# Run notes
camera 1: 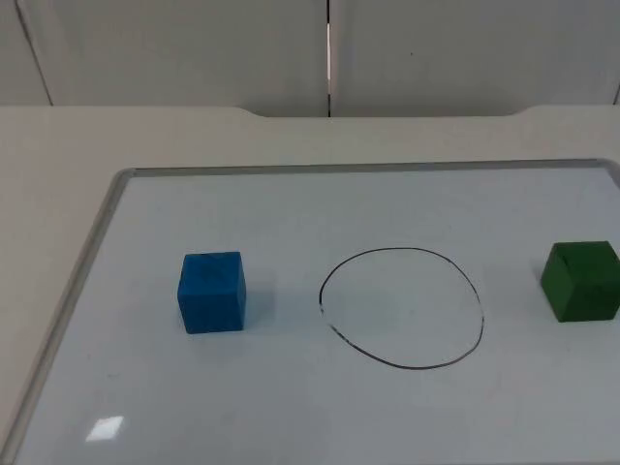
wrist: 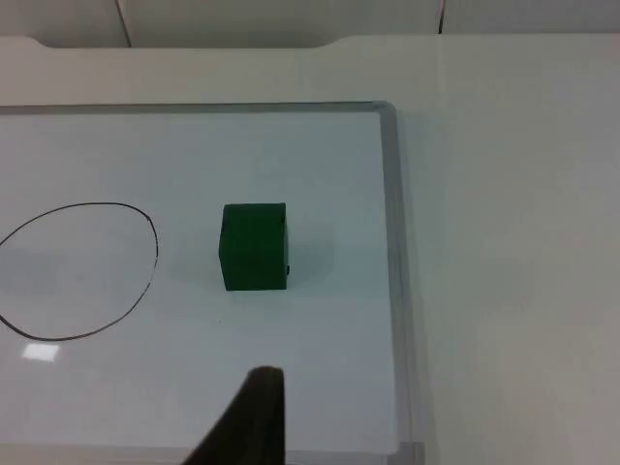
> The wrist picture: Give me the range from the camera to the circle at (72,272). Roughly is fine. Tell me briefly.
0.50 metres, roughly.
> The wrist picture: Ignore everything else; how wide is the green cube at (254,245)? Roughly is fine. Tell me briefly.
0.05 metres or so.
